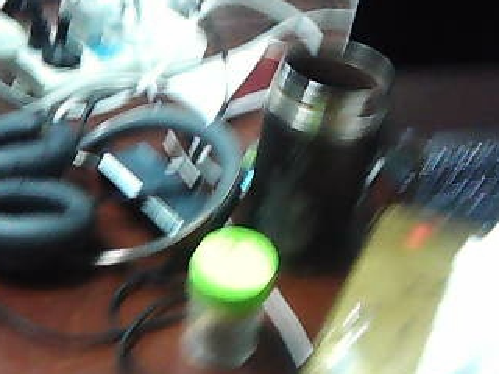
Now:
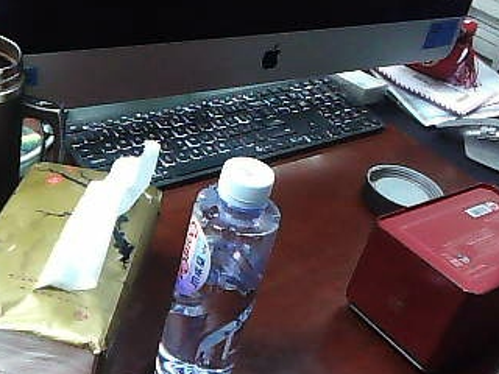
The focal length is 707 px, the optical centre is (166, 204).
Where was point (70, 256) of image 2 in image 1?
[466, 354]
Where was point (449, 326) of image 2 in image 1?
out of view
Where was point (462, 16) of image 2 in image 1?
out of view
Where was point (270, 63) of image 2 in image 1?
out of view
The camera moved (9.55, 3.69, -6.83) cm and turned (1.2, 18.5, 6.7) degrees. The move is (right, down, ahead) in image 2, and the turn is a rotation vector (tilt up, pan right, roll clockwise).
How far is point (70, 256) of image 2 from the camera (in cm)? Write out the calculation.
Match in image 1: (466, 354)
Lens distortion: small
Corrected for the turn = (466, 354) rotated by (-1.2, -18.5, -6.7) degrees = (237, 336)
Disparity in x = 237 - 70 = 167 px
Pixels from centre = 237 - 166 = 71 px
Depth = (focal length · move right - pixels from centre · move ahead) / disparity = (707 · 9.55 - 71 · (-6.83)) / 167 = (6751.85 - (-484.93)) / 167 = 7236.78 / 167 = 43.3 cm
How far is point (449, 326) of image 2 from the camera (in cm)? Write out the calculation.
Match in image 1: out of view, so can't triangulate
Depth by eye ≈ 52.9 cm
